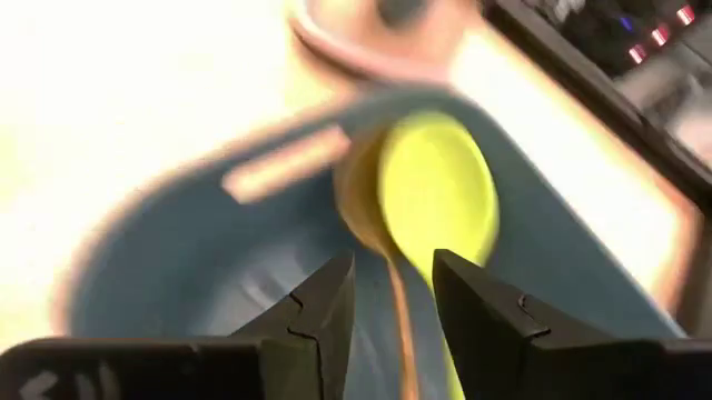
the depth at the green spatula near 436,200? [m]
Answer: The camera is 0.145m from the green spatula near 436,200.
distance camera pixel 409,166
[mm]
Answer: Roughly 143mm.
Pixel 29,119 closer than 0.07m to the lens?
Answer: No.
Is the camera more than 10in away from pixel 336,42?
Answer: No.
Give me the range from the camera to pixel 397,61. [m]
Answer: Estimated at 0.227m.
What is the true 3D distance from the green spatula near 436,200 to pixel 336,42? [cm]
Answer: Close to 12.5cm.
